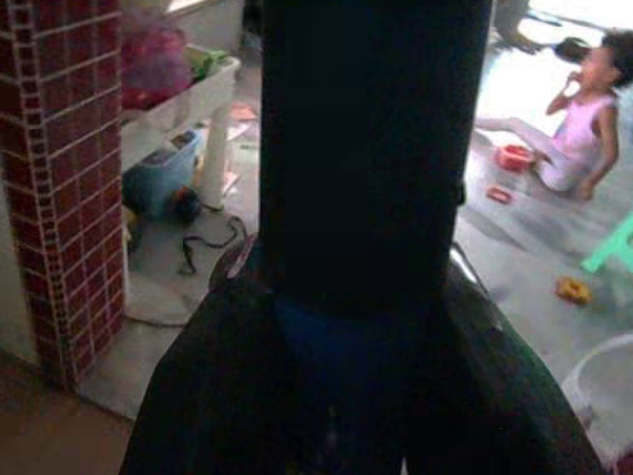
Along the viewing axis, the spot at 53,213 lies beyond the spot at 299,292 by 0.61 m.
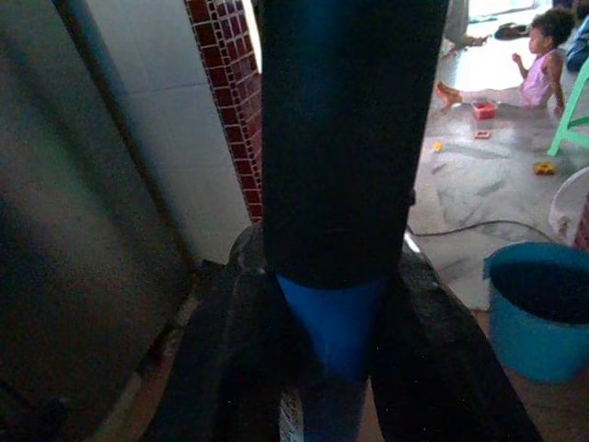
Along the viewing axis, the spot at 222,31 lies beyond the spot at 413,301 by 0.82 m.
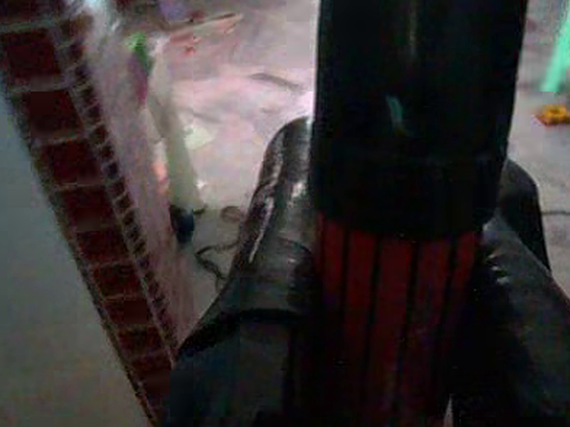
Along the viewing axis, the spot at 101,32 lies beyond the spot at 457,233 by 0.51 m.
